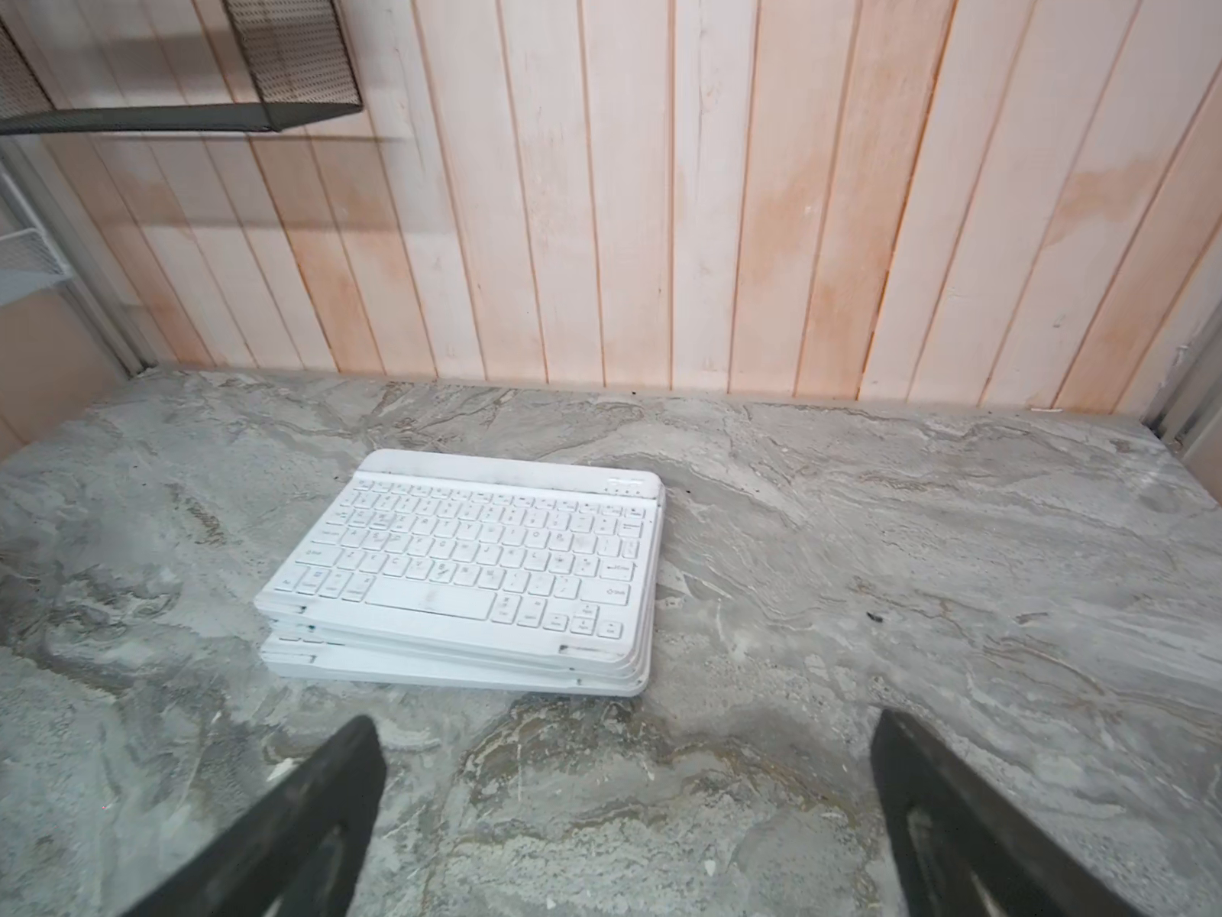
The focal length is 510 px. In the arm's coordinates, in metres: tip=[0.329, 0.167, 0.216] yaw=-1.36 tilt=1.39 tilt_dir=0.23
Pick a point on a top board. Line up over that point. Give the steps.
Top board: pixel (461, 571)
Where the gripper would land: below the picture
Error right in the picture ≈ -0.138 m
Error up in the picture ≈ 0.195 m
Picture right, in the arm's axes = (cos(yaw), sin(yaw)) = (cos(-1.36), sin(-1.36)) = (0.209, -0.978)
Picture up, in the arm's axes = (-sin(yaw), cos(yaw)) = (0.978, 0.209)
Move = error right * picture right + error up * picture up = -0.138 * (0.209, -0.978) + 0.195 * (0.978, 0.209) = (0.162, 0.176) m
New position = tip + move = (0.329, 0.167) + (0.162, 0.176) = (0.491, 0.343) m
Distance to move = sqrt(0.162^2 + 0.176^2) = 0.239 m
Lined up before the move (within 0.02 m)? 0.239 >= 0.02, so no
